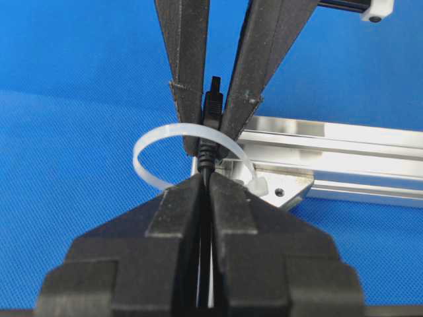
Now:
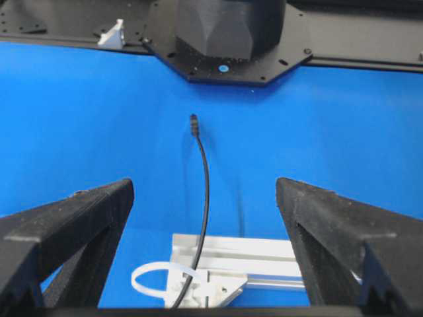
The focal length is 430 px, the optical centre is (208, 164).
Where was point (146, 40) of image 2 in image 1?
out of view
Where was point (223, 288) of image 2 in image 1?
[276, 192]
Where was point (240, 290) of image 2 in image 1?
[300, 198]
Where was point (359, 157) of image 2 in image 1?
out of view
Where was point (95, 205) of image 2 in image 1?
on the gripper
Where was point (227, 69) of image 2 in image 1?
out of view
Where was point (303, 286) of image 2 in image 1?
[395, 197]
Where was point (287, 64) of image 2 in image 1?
out of view
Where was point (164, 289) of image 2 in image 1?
hidden
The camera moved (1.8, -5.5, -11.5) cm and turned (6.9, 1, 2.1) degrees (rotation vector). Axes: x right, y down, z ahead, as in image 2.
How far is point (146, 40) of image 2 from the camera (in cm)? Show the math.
Match in image 1: out of view, so can't triangulate
Estimated depth: about 51.7 cm
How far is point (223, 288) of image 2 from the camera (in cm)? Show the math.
Match in image 1: (276, 192)
Lens distortion: small
Corrected for the turn = (276, 192) rotated by (-6.9, -1, -2.1) degrees = (271, 242)
Disparity in x = 271 - 223 = 48 px
Pixels from centre = 271 - 208 = 63 px
Depth = (focal length * move right - pixels from centre * move ahead) / disparity = (430 * 1.8 - 63 * (-11.5)) / 48 = (774 - (-724.5)) / 48 = 1498.5 / 48 = 31.2 cm
